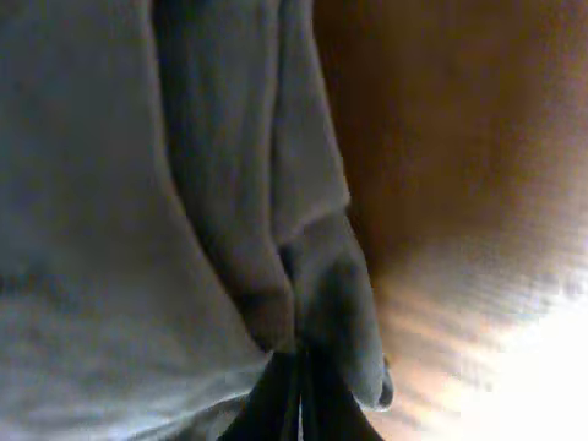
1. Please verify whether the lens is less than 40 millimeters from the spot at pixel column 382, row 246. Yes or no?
No
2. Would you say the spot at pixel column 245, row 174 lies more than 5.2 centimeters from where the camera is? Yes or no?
Yes
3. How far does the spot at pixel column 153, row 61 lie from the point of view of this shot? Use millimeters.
Approx. 81 millimeters
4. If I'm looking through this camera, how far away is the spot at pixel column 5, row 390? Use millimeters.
Approx. 115 millimeters
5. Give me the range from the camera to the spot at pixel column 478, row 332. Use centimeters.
Approx. 7.7 centimeters
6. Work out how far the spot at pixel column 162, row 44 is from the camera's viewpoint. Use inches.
Approx. 3.1 inches
